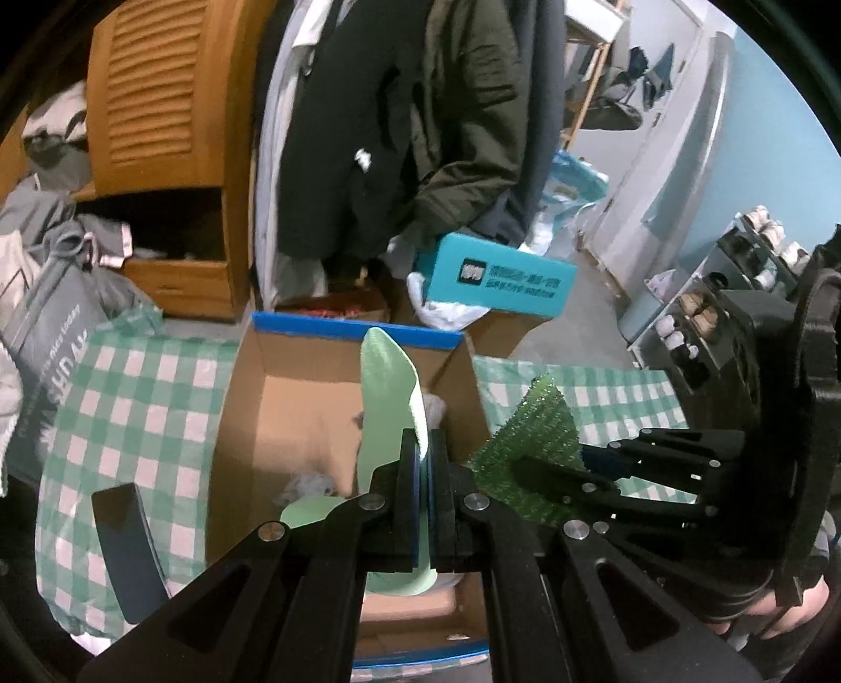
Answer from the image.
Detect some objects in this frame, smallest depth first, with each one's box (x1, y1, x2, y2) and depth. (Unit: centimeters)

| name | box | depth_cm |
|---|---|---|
| cardboard box | [207, 313, 489, 668] | 35.6 |
| black coat | [278, 0, 431, 259] | 45.9 |
| blue cardboard box | [416, 233, 577, 317] | 58.7 |
| crumpled plastic bag | [406, 272, 490, 331] | 61.5 |
| cardboard box | [377, 270, 549, 358] | 76.0 |
| cardboard box | [275, 283, 390, 322] | 81.7 |
| shoe | [663, 331, 686, 351] | 104.3 |
| shoe | [655, 315, 678, 339] | 111.0 |

